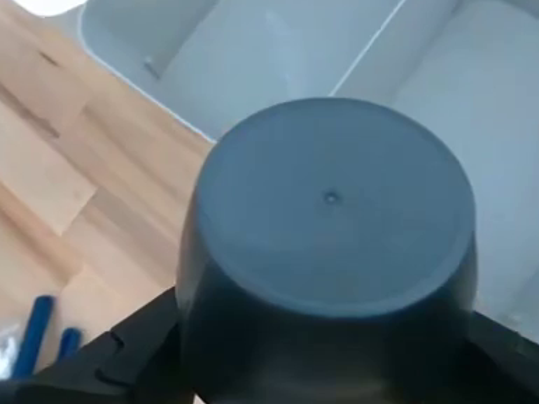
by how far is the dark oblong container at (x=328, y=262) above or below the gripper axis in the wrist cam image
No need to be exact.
26 millimeters up
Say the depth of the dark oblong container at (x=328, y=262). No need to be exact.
64 millimeters
